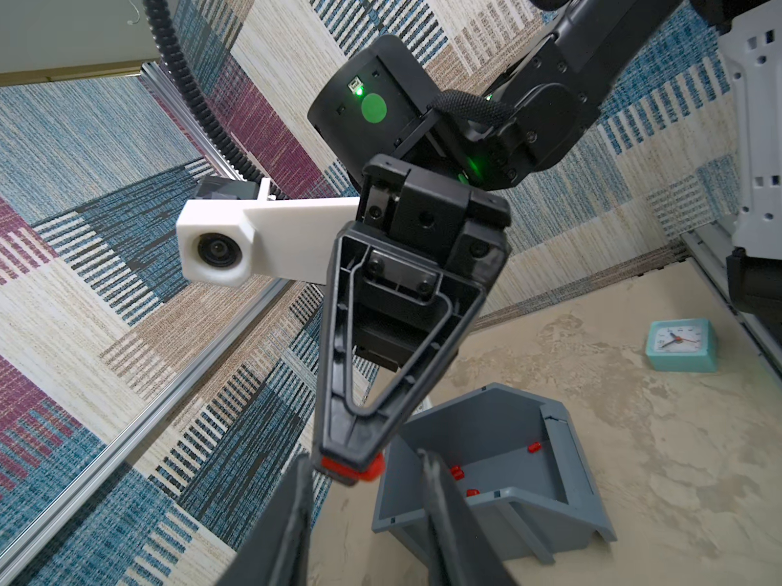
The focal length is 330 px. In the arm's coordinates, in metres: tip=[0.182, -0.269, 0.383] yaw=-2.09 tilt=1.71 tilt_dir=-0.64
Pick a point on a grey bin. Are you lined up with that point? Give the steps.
Grey bin: pixel (536, 507)
Going straight down, the gripper lands at: (370, 470)
Offset right in the picture ≈ -0.012 m, ignoring height (the point only appears right of the landing spot because of the viewpoint)
Offset up in the picture ≈ 0.175 m, ignoring height (the point only appears below the landing spot because of the viewpoint)
Picture right, in the arm's axes = (cos(yaw), sin(yaw)) = (cos(-2.09), sin(-2.09)) = (-0.496, -0.868)
Picture up, in the arm's axes = (-sin(yaw), cos(yaw)) = (0.868, -0.496)
Move = offset right · picture right + offset up · picture up = -0.012 · (-0.496, -0.868) + 0.175 · (0.868, -0.496) = (0.158, -0.076) m
Goal = tip + move = (0.182, -0.269) + (0.158, -0.076) = (0.340, -0.345) m
Distance to move = √(0.158² + (-0.076)²) = 0.175 m
Lined up (within 0.02 m)? 0.175 ≥ 0.02, so no
